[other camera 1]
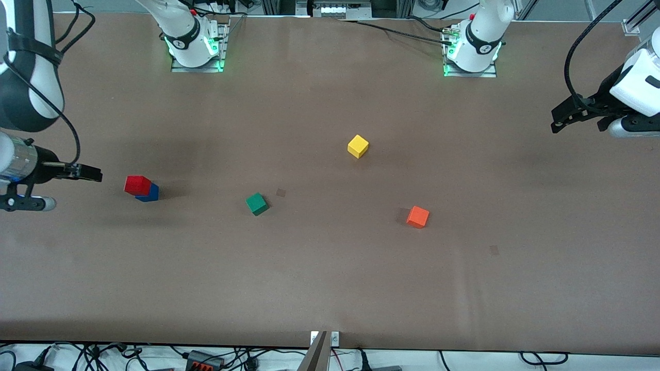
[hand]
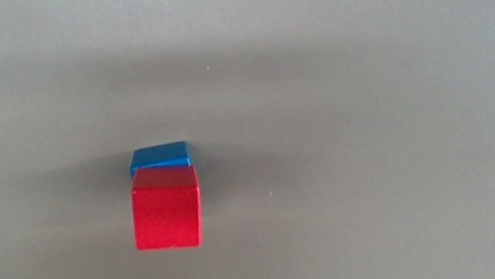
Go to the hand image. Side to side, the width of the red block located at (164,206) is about 48 millimetres.
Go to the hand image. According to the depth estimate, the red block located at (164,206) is 351 millimetres from the camera.
